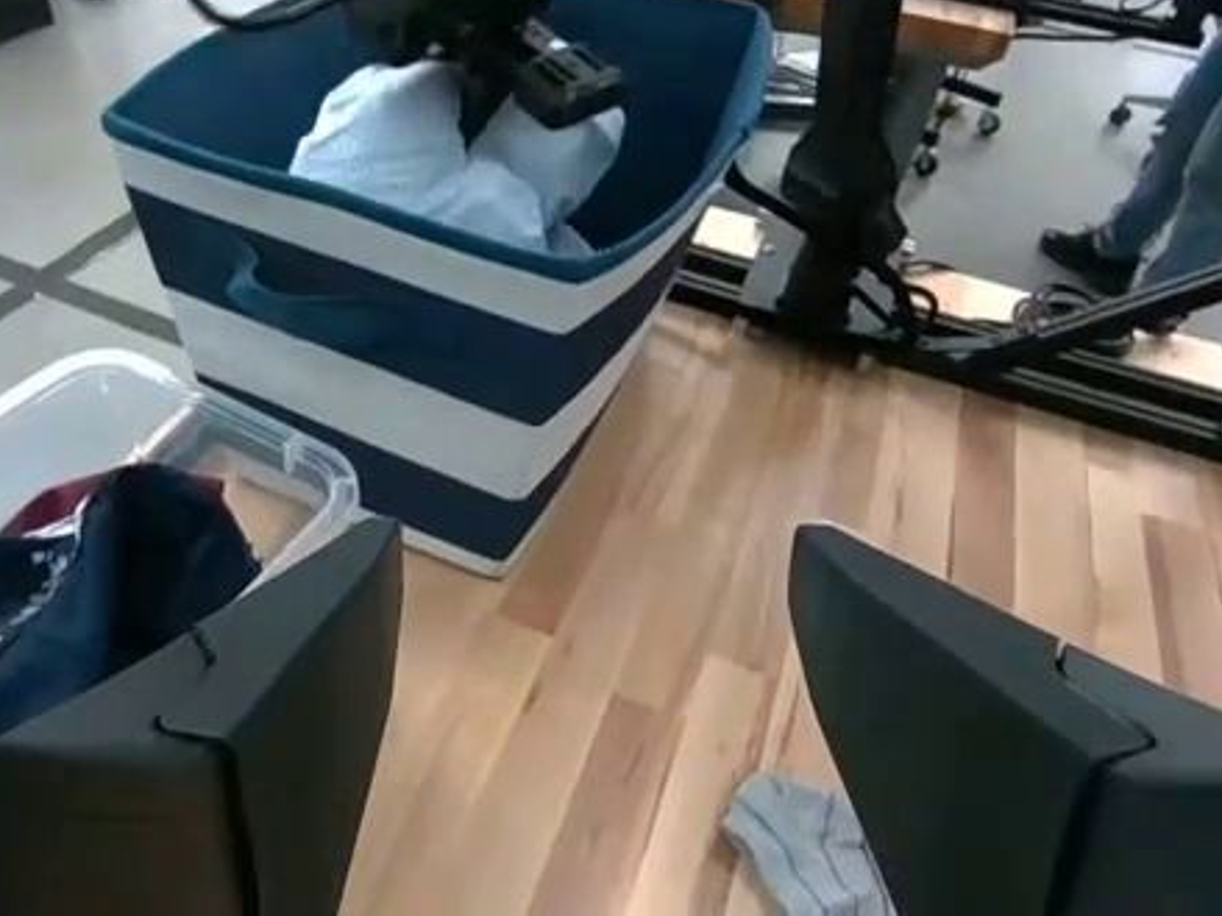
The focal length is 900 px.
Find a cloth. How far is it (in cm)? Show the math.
Position in the image: (499, 187)
Edge pixels: (320, 111), (594, 186)
Span in pixels = √((594 - 320)² + (186 - 111)²) = 284 px
True span ≈ 15.6 cm
Distance from the camera = focal length · true span / span in pixels = 900 · 15.6 / 284 = 49.4 cm
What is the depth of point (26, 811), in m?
0.04
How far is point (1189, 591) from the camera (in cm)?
62.9
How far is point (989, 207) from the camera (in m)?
3.04
